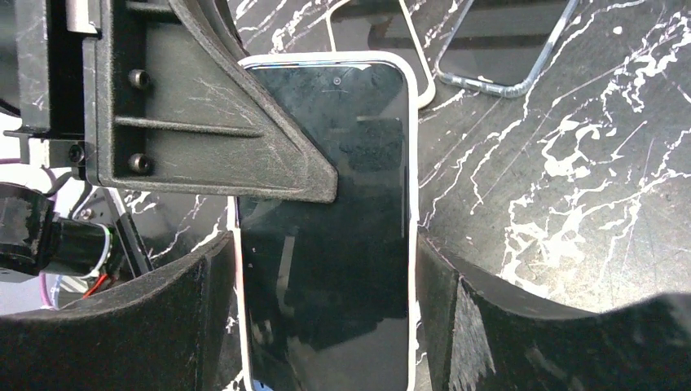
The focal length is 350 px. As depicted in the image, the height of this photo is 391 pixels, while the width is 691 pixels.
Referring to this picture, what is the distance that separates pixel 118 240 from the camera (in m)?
0.412

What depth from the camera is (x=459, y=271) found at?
0.316 feet

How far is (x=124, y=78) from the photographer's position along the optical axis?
0.380 feet

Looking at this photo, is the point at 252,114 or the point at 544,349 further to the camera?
the point at 252,114

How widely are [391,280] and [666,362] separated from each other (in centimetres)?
10.5

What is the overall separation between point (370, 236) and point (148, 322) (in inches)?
3.24

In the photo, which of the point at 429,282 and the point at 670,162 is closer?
the point at 429,282

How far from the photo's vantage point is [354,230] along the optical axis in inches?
5.46

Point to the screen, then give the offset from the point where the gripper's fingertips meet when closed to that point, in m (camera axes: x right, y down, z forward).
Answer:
(358, 220), offset (0.013, -0.009, -0.011)

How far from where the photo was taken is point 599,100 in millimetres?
225

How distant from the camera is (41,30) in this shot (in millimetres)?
106

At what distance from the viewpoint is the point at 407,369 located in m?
0.144

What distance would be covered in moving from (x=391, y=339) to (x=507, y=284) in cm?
6.7

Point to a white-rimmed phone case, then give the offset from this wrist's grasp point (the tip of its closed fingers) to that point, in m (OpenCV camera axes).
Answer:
(412,204), offset (0.033, -0.016, -0.014)

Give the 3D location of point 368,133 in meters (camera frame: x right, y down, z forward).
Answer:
(0.009, -0.025, 0.134)

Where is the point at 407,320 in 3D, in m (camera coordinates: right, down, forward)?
(0.024, 0.048, 0.140)

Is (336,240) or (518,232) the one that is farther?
(518,232)

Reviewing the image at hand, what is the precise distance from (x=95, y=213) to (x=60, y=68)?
0.422 m

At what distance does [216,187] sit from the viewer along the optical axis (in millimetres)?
127
